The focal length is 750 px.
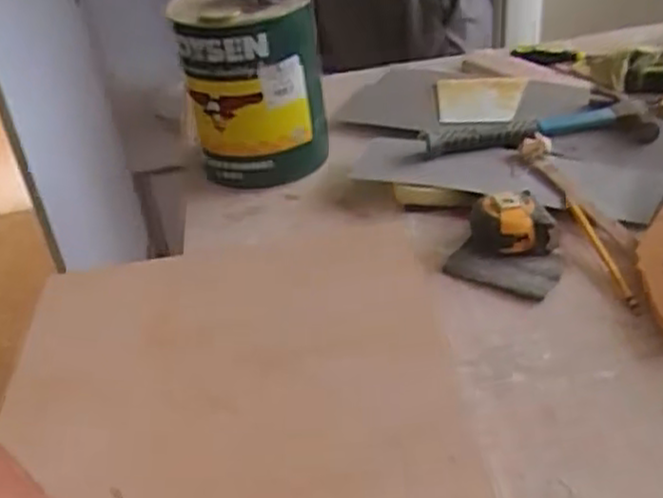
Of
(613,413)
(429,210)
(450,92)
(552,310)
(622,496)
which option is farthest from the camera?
(450,92)

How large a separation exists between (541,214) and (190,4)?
44.7cm

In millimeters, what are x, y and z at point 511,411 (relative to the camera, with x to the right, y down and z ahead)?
(139, 126, 582)

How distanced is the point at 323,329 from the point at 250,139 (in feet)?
0.96

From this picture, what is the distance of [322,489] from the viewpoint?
51.3 centimetres

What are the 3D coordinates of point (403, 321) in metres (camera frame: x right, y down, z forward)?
(0.064, 0.064, 0.666)

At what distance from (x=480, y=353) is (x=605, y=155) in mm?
346

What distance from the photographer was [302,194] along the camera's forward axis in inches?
34.33

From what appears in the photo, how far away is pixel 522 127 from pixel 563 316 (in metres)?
0.30

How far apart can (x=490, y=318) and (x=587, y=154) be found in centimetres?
29.7

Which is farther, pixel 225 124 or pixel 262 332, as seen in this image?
pixel 225 124

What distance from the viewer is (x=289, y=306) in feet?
2.27

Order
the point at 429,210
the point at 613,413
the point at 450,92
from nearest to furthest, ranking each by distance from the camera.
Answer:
the point at 613,413, the point at 429,210, the point at 450,92

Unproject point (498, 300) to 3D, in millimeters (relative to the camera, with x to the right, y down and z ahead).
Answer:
(152, 47, 681)

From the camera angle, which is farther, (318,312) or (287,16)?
(287,16)

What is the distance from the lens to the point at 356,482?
515mm

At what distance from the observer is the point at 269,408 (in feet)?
1.94

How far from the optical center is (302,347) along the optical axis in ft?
2.12

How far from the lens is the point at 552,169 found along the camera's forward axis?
80.6 centimetres

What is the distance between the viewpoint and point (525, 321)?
0.66 m

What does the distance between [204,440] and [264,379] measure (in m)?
0.07

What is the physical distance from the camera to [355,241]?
0.78m

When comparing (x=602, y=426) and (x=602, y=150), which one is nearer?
(x=602, y=426)
